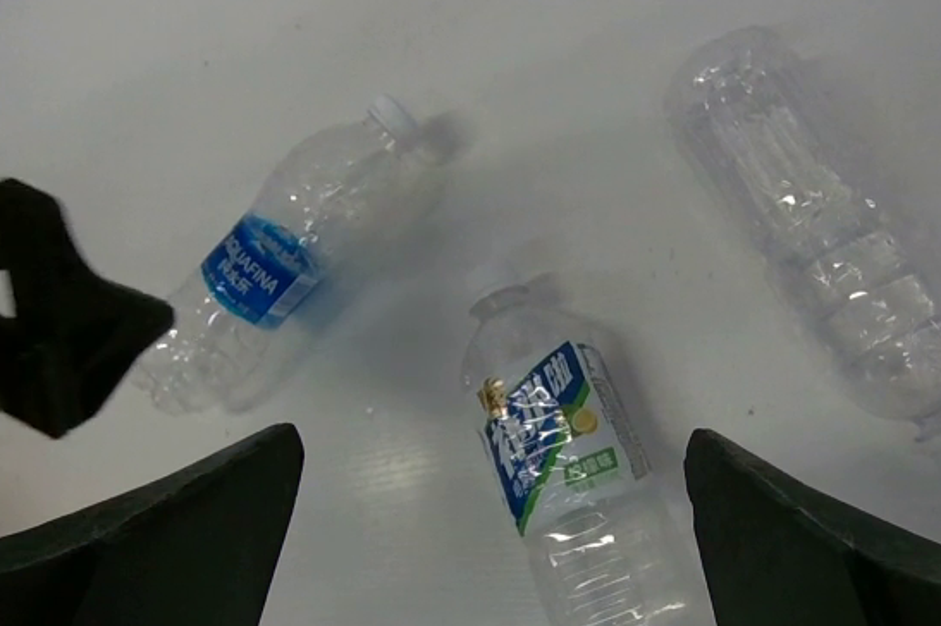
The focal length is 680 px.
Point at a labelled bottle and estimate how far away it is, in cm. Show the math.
Position in the image: (360, 181)
Edges: (147, 392), (417, 124)
Apparent span = sqrt((417 - 147)^2 + (392 - 124)^2) = 380 px
Actual span: about 21.8 cm
Depth = focal length * actual span / apparent span = 680 * 21.8 / 380 = 39.0 cm
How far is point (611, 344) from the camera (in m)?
0.344
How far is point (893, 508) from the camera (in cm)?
29.2
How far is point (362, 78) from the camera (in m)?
0.419
